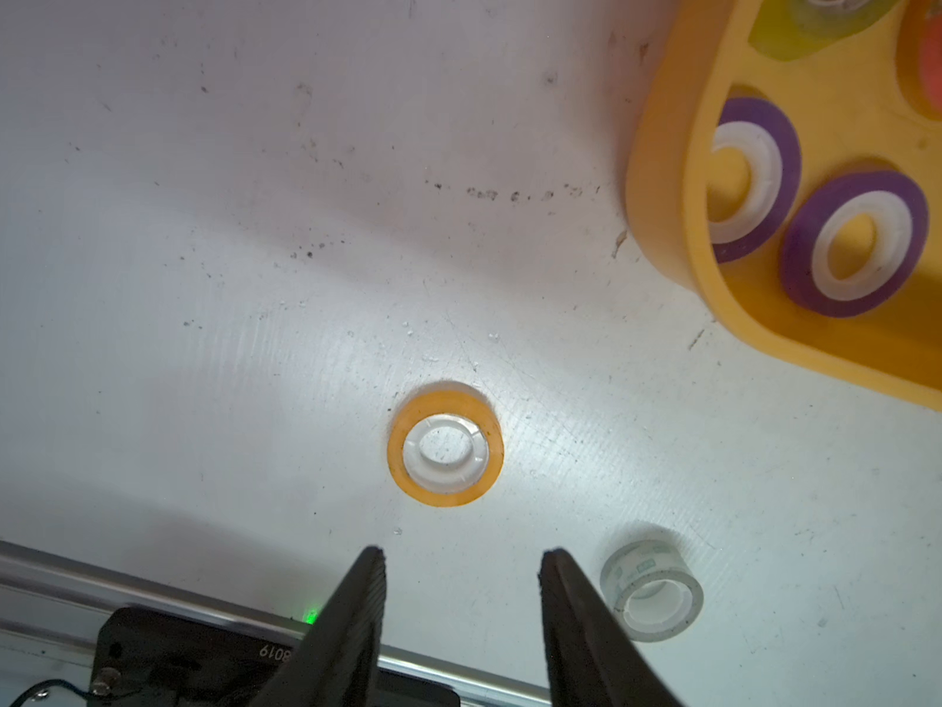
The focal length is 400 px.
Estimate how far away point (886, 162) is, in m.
0.15
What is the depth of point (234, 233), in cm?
15.6
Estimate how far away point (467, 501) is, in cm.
19.0
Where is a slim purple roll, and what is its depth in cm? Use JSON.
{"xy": [831, 197], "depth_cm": 15.3}
